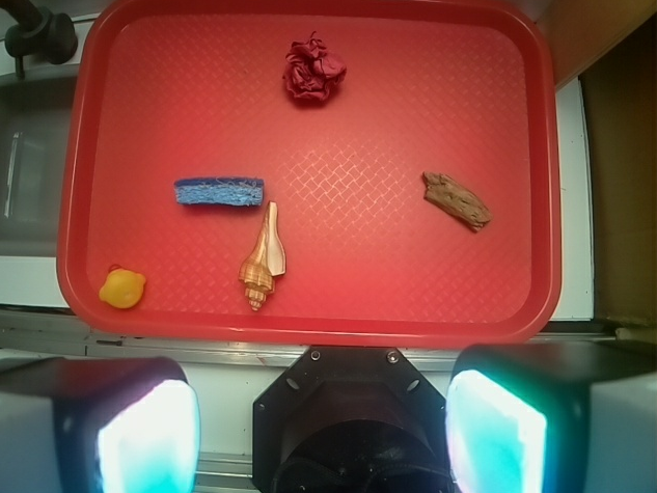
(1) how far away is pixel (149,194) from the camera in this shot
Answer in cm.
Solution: 28.4
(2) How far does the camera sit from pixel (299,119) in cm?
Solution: 29.3
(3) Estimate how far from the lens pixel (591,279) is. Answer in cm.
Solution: 29.1
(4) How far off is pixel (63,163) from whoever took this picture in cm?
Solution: 28.6
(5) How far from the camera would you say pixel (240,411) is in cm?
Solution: 27.4
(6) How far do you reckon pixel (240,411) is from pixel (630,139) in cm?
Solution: 38.3
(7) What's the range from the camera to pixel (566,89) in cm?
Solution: 30.1
